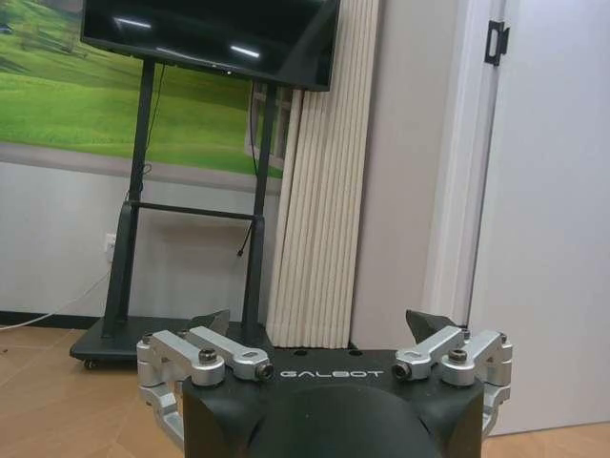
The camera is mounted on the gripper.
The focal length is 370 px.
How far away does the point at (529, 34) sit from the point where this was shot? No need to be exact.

4 feet

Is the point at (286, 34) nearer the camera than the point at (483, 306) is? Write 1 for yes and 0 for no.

0

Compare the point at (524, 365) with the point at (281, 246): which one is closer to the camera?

The point at (524, 365)

